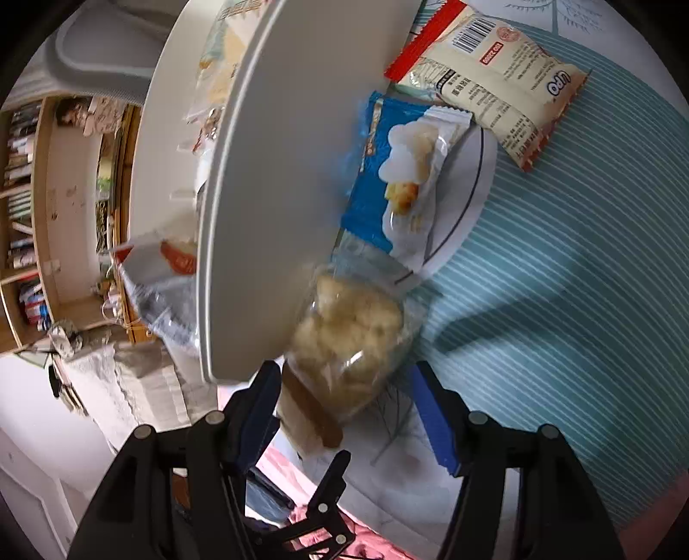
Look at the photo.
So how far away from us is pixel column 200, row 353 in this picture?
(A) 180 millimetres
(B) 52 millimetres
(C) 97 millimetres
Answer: (C) 97 millimetres
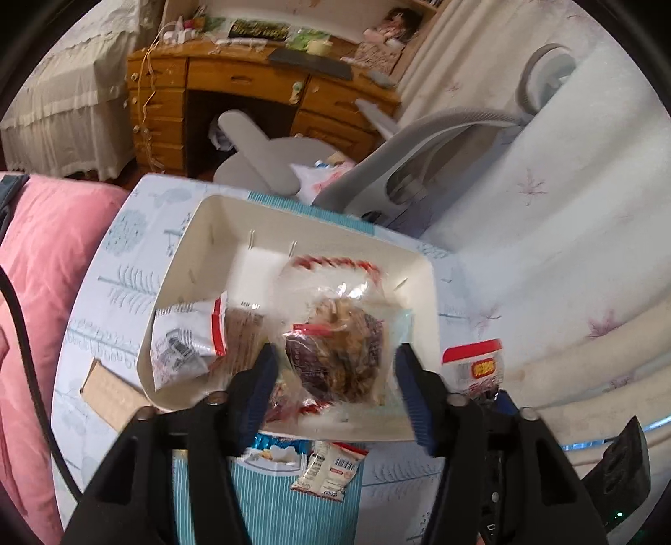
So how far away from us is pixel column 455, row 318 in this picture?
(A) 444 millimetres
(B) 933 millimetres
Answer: (A) 444 millimetres
